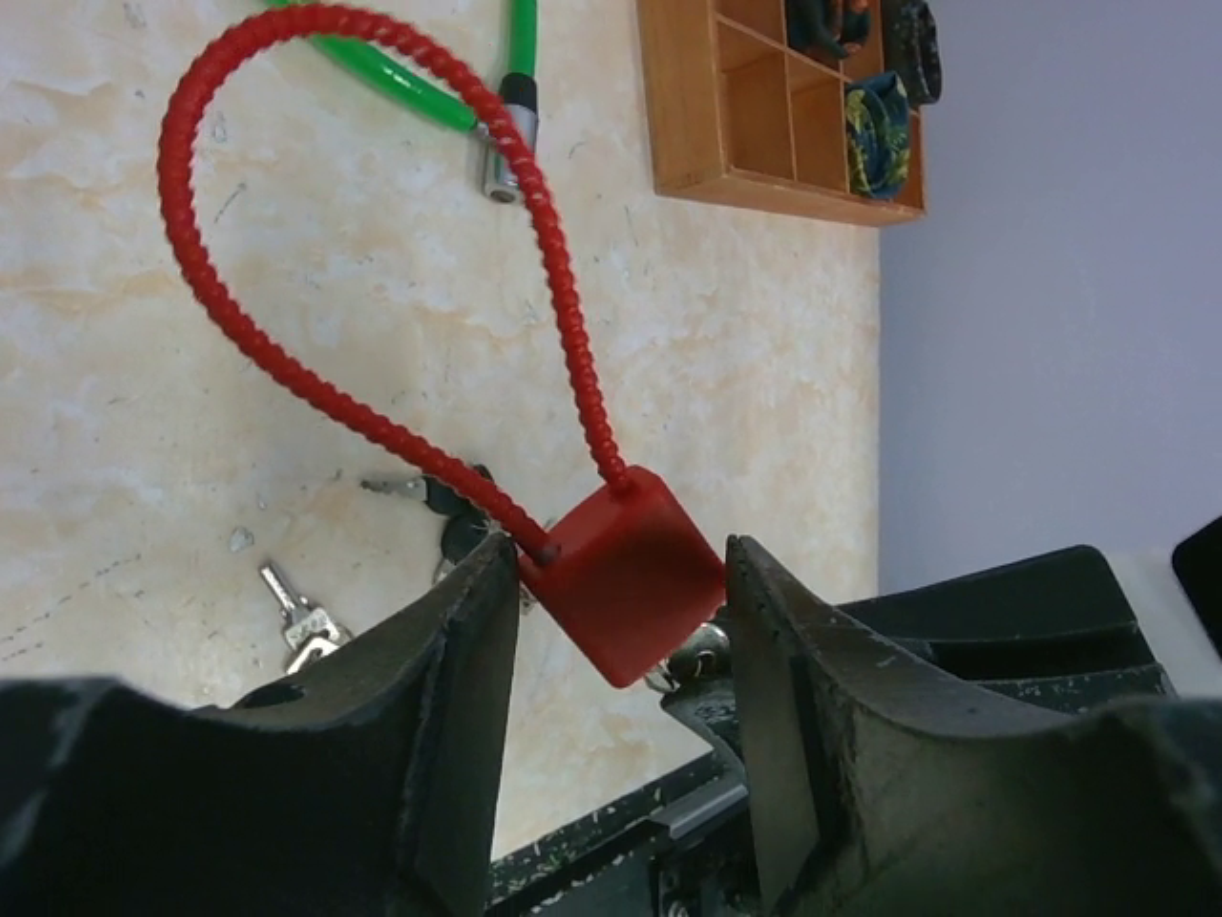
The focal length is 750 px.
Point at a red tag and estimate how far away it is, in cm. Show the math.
Location: (634, 581)
Edges: (574, 508), (681, 641)
Size in pixels = √((681 − 574)² + (641 − 508)²) = 171 px
Real size ≈ 3.3 cm
Distance from the camera = focal length × real size ÷ size in pixels = 750 × 3.3 ÷ 171 = 14.5 cm
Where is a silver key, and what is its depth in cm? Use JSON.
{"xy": [312, 631], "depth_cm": 28.4}
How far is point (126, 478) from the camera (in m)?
0.24
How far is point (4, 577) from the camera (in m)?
0.22
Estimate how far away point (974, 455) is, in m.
0.70
